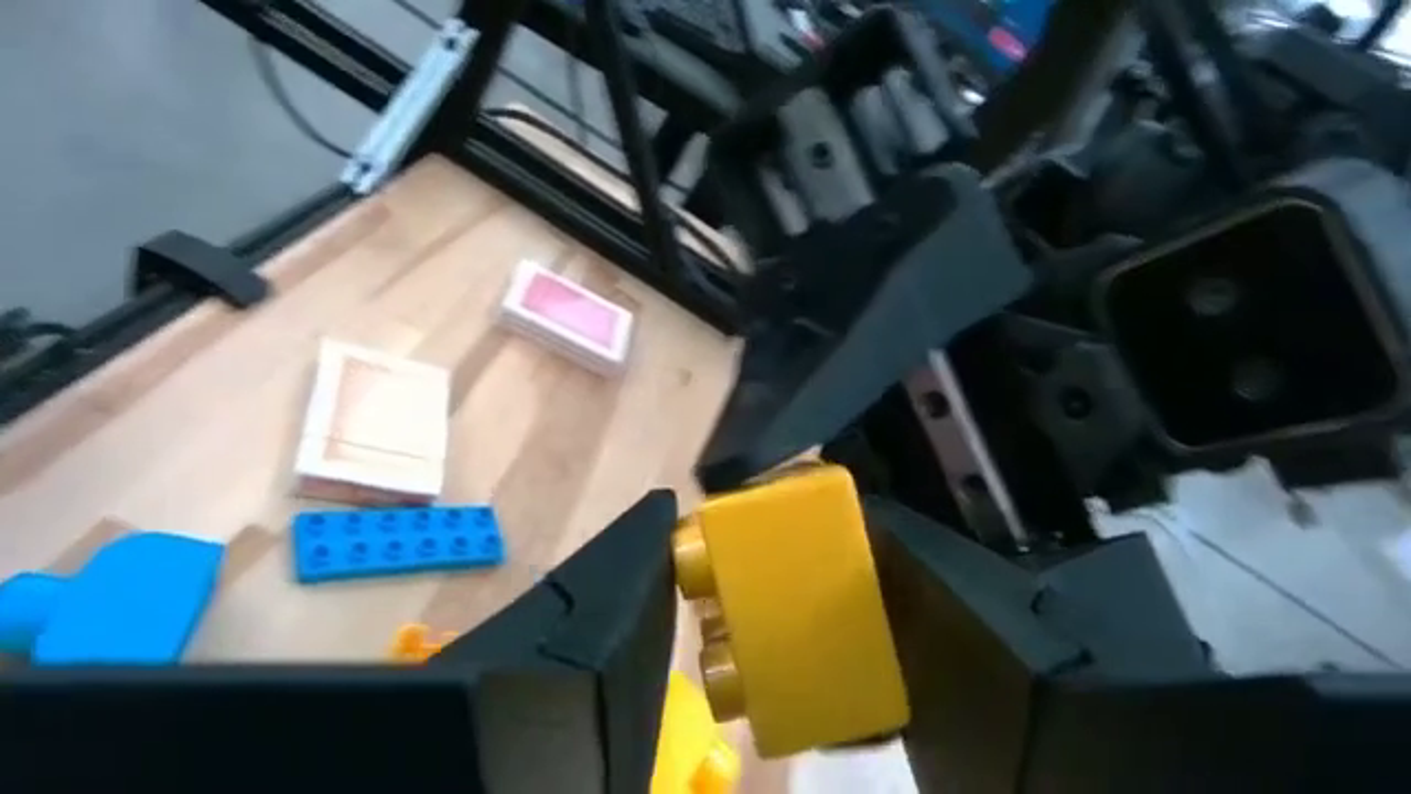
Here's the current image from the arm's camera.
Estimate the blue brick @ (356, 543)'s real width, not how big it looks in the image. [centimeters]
~3.0 cm.
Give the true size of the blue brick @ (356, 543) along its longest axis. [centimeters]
~9.5 cm.
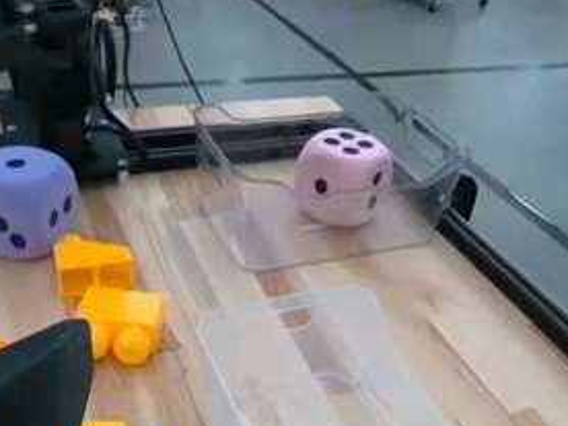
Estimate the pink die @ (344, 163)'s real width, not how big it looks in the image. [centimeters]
~9.4 cm.
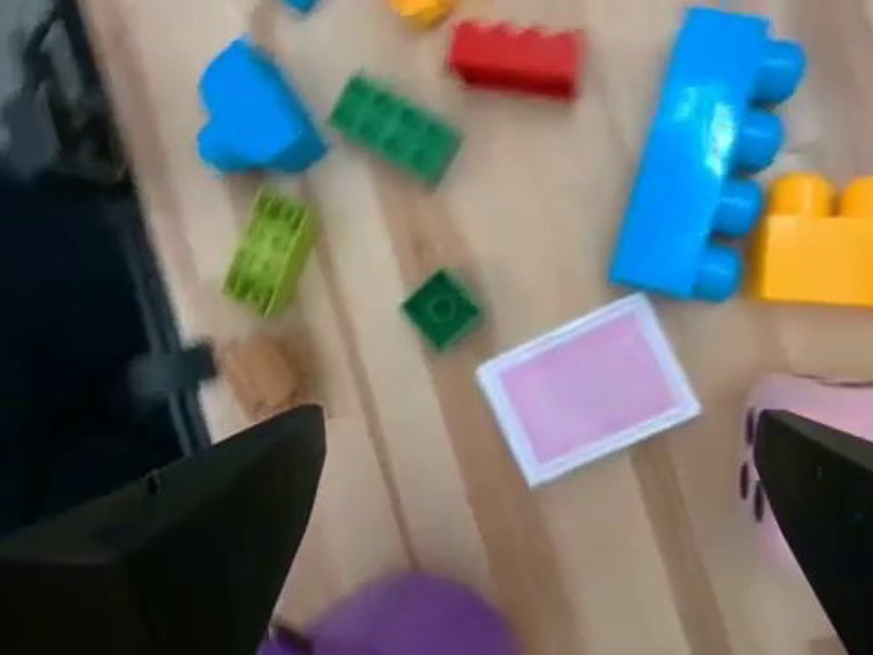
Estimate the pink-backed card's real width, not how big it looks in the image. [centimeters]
~9.0 cm.
